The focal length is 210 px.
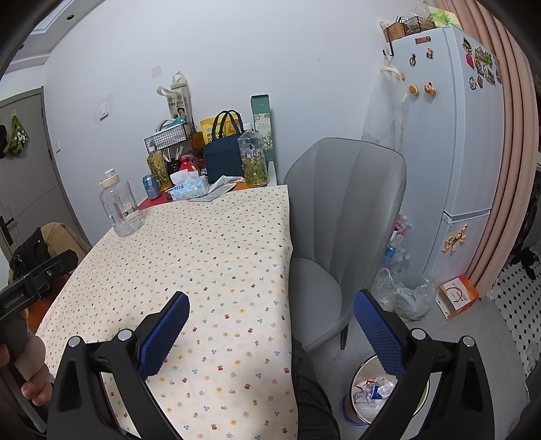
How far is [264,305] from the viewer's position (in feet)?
1.033

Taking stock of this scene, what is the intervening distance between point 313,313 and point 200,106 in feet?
3.661

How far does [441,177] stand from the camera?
67.5 cm

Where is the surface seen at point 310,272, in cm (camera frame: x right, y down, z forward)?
(14.7, 15.4, 76.4)

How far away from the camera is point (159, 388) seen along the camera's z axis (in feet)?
0.648

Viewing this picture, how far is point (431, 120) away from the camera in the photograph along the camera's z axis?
0.618m

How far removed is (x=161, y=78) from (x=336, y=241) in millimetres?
1237

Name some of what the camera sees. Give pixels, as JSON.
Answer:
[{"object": "bin", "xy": [351, 411]}]

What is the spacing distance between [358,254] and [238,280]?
0.344 meters

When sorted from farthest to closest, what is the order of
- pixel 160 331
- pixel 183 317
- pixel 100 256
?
pixel 100 256 > pixel 183 317 > pixel 160 331

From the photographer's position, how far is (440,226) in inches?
29.02

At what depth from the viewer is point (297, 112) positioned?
96.4 cm

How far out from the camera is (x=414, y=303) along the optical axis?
2.556 feet

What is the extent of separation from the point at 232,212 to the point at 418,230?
0.971 meters

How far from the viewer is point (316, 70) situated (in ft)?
2.713

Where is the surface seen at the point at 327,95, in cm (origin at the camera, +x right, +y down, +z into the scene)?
(29.6, -71.4, 90.4)

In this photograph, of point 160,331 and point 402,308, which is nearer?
point 160,331

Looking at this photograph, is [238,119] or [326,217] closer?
[326,217]
